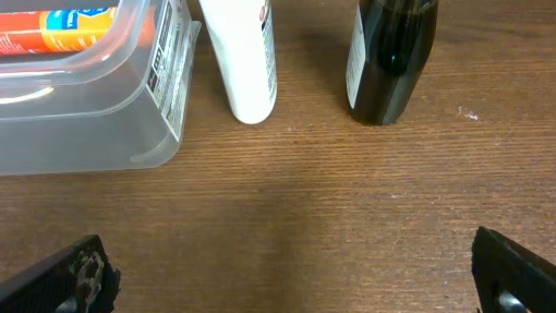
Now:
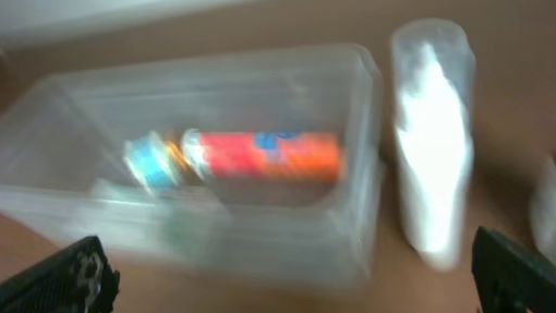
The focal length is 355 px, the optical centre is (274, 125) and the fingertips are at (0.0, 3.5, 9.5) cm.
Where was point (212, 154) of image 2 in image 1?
out of view
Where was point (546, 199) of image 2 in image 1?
[354, 49]
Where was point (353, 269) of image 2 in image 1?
[160, 130]
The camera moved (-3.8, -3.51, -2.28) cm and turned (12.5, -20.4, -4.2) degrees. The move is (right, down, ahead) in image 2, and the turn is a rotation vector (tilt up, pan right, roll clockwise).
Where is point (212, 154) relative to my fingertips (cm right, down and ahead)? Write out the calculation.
Match in image 1: out of view, so can't triangulate
Depth by eye: about 30.9 cm
Right of the camera = (x - centre x) * depth / focal length = (212 - 274) * 30.9 / 355 = -5.4 cm
Down from the camera = (y - centre y) * depth / focal length = (154 - 125) * 30.9 / 355 = 2.5 cm
Offset = (right, down, depth) - fingertips = (-5.4, 2.5, 30.9) - (0.0, 3.5, 9.5) = (-5.4, -1.0, 21.4) cm
Would the fingertips close on that exact spot? no
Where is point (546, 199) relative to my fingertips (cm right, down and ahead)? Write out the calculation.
Match in image 1: (354, 49)
Lens distortion: small
Corrected for the turn = (354, 49) rotated by (-12.5, 20.4, 4.2) degrees = (505, 134)
Parallax in y = 134 - 199 = -65 px
Pixels from centre = 134 - 125 = 9 px
Depth = (focal length * move down - pixels from centre * move ahead) / parallax = (355 * (-3.51) - 9 * (-2.28)) / (-65) = (-1246.05 - (-20.52)) / (-65) = -1225.53 / (-65) = 18.9 cm
Right of the camera: about 14.7 cm
Down from the camera: about 4.0 cm
Offset = (right, down, depth) - fingertips = (14.7, 4.0, 18.9) - (0.0, 3.5, 9.5) = (14.7, 0.5, 9.4) cm
Would the fingertips close on that exact spot? no
